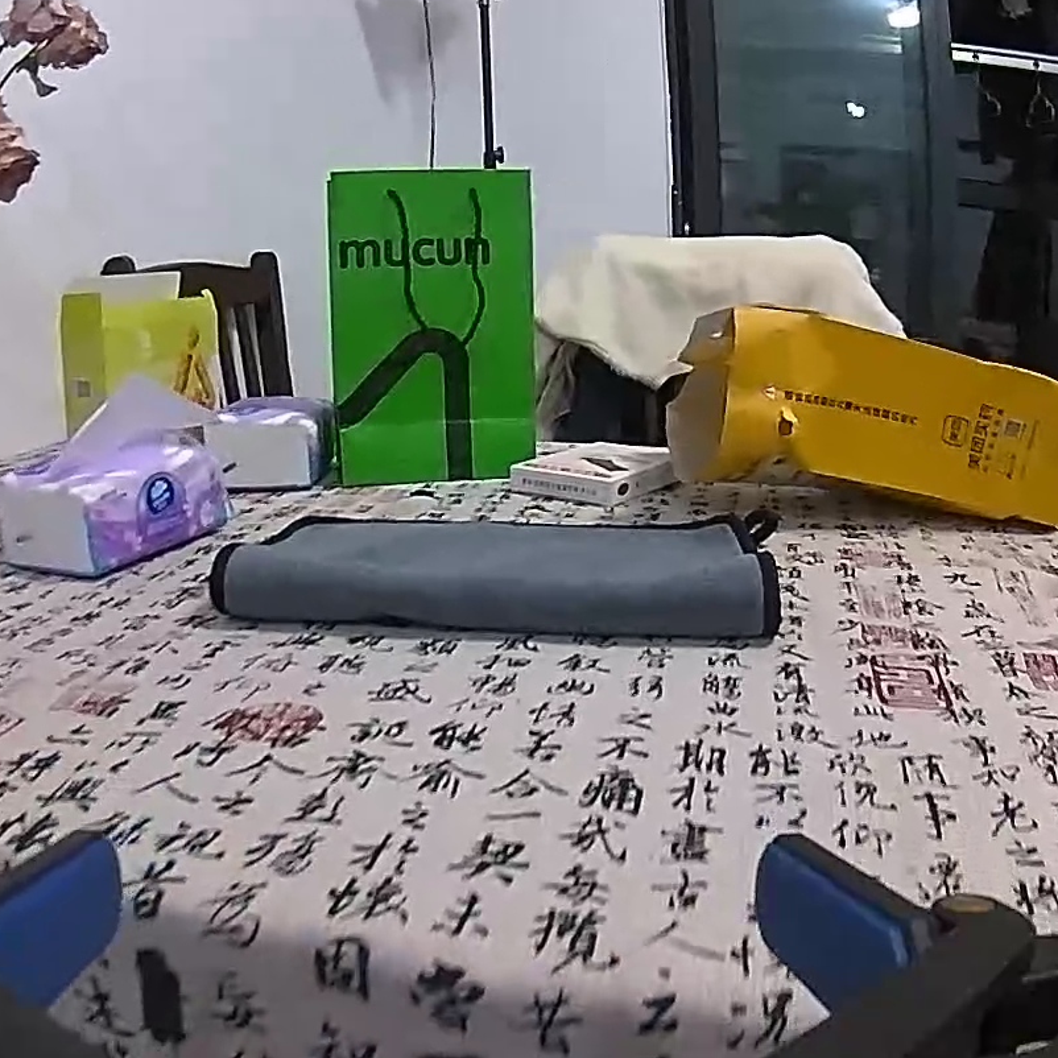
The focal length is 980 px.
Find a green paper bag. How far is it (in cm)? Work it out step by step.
Pixel: (428, 251)
Endpoints: (331, 328), (533, 324)
Size in the image = sqrt((533 - 331)^2 + (328 - 324)^2) = 202 px
True size: about 17.1 cm
Distance from the camera = focal length * true size / size in the image = 980 * 17.1 / 202 = 83.0 cm
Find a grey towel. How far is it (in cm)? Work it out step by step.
Pixel: (516, 578)
Endpoints: (211, 580), (776, 577)
Size in the image = sqrt((776 - 211)^2 + (580 - 577)^2) = 565 px
True size: about 28.8 cm
Distance from the camera = focal length * true size / size in the image = 980 * 28.8 / 565 = 50.0 cm
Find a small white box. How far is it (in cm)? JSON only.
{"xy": [567, 471], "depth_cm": 76.0}
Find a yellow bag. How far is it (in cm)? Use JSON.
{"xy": [817, 393], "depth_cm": 62.9}
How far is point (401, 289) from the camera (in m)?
0.790
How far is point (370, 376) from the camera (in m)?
0.813
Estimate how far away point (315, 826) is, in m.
0.324
